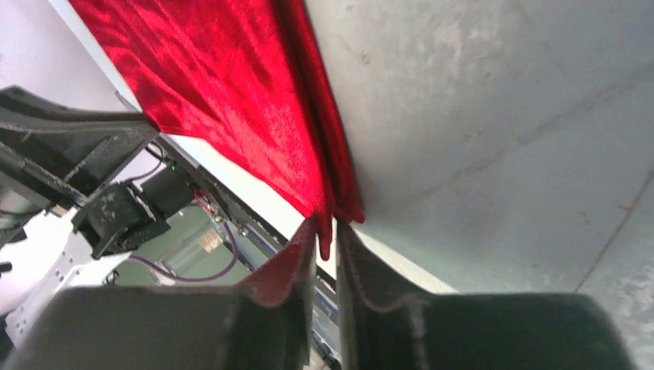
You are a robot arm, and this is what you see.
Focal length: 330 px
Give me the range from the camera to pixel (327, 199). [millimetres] 127 mm.
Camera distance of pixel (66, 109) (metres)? 0.277 m.
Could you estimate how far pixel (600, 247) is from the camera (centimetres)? 6.1 cm.
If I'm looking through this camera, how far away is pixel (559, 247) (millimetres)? 69 mm.
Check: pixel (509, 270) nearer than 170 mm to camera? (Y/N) Y.
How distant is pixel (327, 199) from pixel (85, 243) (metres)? 0.437 m.
